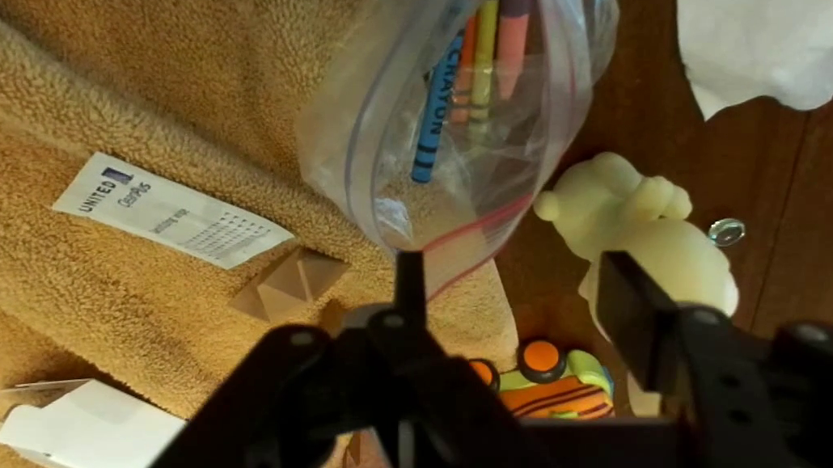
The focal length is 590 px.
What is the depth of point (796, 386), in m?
0.114
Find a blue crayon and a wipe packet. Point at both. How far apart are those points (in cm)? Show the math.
Blue crayon: at (439, 111), depth ≈ 22.4 cm
Wipe packet: at (170, 213), depth ≈ 23.7 cm
Difference in the image plane ≈ 11.4 cm
Depth difference = 23.7 - 22.4 = 1.3 cm
Distance = √(difference in the image plane² + depth difference²) = √(11.4² + 1.3²) = 11.5 cm
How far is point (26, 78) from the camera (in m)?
0.182
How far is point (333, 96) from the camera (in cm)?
18.9
